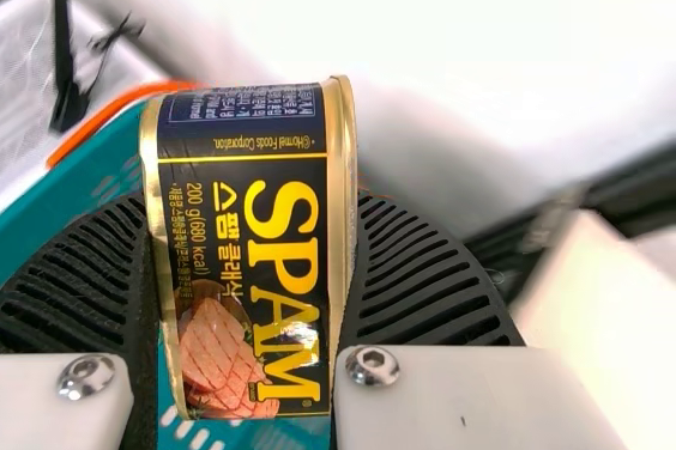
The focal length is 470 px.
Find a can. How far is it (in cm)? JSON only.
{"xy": [251, 165], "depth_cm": 10.5}
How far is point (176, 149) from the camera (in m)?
0.10
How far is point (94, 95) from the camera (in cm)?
63.7
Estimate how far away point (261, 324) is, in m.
0.12
